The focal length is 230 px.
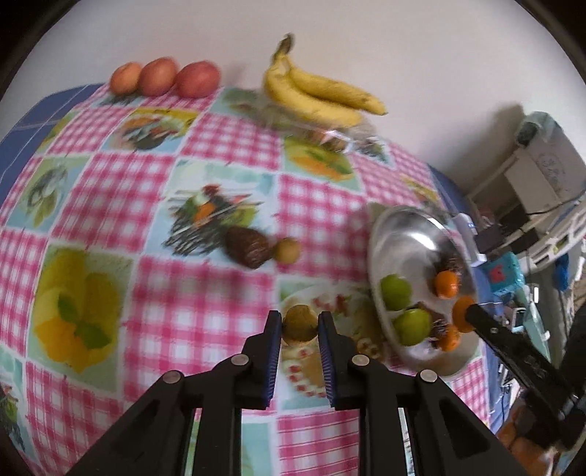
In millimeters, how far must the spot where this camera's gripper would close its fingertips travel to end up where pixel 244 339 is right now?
64

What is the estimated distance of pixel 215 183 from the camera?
22.0 cm

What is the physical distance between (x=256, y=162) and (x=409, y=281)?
24.4cm

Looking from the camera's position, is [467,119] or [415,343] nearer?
[415,343]

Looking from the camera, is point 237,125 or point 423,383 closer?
point 423,383

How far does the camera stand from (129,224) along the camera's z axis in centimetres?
16.8

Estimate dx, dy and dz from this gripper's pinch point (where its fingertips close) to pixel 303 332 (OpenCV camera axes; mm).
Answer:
(4, 8, -6)

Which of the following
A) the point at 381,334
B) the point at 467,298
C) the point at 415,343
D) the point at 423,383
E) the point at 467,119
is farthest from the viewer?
the point at 467,119

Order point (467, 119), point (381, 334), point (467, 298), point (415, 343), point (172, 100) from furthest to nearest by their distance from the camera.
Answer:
1. point (467, 119)
2. point (172, 100)
3. point (381, 334)
4. point (415, 343)
5. point (467, 298)

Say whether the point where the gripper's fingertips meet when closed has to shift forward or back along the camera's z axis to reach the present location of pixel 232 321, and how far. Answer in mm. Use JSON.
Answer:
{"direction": "forward", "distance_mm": 41}

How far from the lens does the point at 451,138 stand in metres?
0.428

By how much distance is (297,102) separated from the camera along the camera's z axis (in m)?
0.250

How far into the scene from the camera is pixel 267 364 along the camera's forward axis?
78mm

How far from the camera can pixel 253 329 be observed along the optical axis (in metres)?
0.176

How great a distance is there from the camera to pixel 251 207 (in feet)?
0.733

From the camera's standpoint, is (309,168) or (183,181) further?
(309,168)

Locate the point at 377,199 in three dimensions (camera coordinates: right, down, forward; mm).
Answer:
(116, -85, 303)

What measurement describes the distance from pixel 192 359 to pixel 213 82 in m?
0.394

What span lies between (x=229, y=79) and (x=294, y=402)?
1.707ft

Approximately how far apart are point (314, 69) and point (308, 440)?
1.792 feet

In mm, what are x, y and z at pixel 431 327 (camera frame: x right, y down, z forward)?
(157, 81, 218)

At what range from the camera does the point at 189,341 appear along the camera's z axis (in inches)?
5.96

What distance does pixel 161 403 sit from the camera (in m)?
0.050

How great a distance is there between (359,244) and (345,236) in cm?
2.1

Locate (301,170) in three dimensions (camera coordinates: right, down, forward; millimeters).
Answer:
(6, -111, 271)

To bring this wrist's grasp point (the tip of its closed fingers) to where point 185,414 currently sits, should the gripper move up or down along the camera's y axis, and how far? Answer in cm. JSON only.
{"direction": "down", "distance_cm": 2.1}
